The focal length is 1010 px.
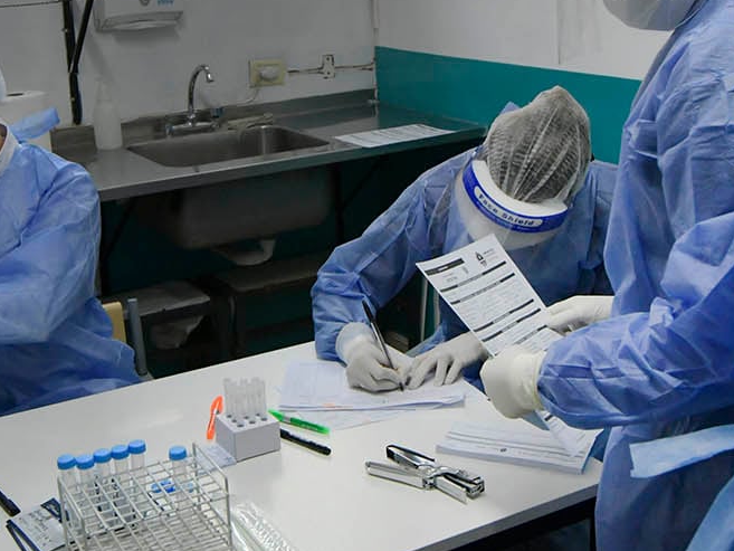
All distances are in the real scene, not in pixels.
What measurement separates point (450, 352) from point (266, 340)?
202 centimetres

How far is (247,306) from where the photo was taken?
3688mm

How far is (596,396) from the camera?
4.06 feet

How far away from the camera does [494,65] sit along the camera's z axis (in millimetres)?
3385

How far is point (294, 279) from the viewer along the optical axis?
11.2 feet

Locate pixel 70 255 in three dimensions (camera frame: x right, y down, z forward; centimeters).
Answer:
(-58, -4, 197)

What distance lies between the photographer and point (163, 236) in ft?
11.2

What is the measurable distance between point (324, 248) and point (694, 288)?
286cm

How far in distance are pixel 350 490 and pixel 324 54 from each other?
2.67m

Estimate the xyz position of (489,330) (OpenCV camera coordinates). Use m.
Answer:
(0.20, 0.09, 1.68)

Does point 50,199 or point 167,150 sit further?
point 167,150

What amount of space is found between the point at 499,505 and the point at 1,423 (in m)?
0.85

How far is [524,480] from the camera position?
1485 millimetres

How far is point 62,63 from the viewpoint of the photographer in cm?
336

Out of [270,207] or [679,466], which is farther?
[270,207]

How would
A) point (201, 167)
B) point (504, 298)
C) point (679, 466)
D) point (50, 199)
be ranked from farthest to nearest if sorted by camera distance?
point (201, 167) → point (50, 199) → point (504, 298) → point (679, 466)

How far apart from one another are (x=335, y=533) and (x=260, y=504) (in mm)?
131

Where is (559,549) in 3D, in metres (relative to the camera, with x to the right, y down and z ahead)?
(0.35, 0.50, 1.87)

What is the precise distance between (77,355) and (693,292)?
1364mm

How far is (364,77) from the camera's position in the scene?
13.0 ft

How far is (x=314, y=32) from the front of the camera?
382cm

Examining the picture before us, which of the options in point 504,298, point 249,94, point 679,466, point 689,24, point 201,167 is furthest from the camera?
point 249,94

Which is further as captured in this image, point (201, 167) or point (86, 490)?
point (201, 167)
